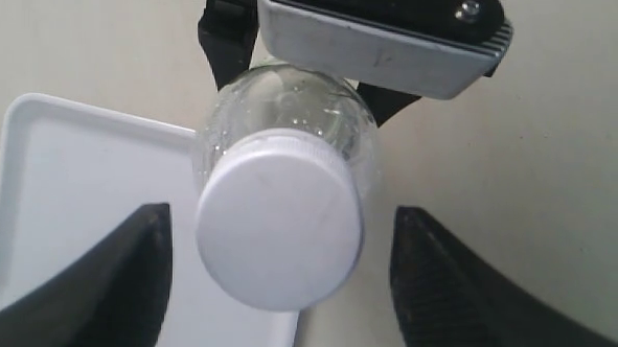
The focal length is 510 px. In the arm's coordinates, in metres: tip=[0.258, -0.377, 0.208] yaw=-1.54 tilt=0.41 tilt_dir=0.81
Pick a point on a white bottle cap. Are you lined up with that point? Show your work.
White bottle cap: pixel (279, 218)
Going straight down, the gripper lands at: (288, 243)
Gap right in the image ≈ -0.002 m
Gap up in the image ≈ 0.006 m
Image right, in the arm's axes = (cos(yaw), sin(yaw)) = (cos(-1.54), sin(-1.54)) = (0.031, -1.000)
Image up, in the arm's axes = (-sin(yaw), cos(yaw)) = (1.000, 0.031)
Move = gap right × image right + gap up × image up = -0.002 × (0.031, -1.000) + 0.006 × (1.000, 0.031) = (0.006, 0.002) m
New position = tip + move = (0.258, -0.377) + (0.006, 0.002) = (0.264, -0.375) m
Distance to move = √(0.006² + 0.002²) = 0.006 m
Lined up (within 0.02 m)? 0.006 < 0.02, so yes
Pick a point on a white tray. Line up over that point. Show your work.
White tray: pixel (75, 160)
Going straight down, the gripper lands at: (288, 243)
Gap right in the image ≈ -0.236 m
Gap up in the image ≈ -0.032 m (measured parallel to the ground, though from here the point appears above the landing spot)
Image right, in the arm's axes = (cos(yaw), sin(yaw)) = (cos(-1.54), sin(-1.54)) = (0.031, -1.000)
Image up, in the arm's axes = (-sin(yaw), cos(yaw)) = (1.000, 0.031)
Move = gap right × image right + gap up × image up = -0.236 × (0.031, -1.000) + (-0.032) × (1.000, 0.031) = (-0.039, 0.235) m
New position = tip + move = (0.258, -0.377) + (-0.039, 0.235) = (0.219, -0.142) m
Distance to move = √((-0.039)² + 0.235²) = 0.238 m
Lined up before moving (within 0.02 m)? 0.238 ≥ 0.02, so no
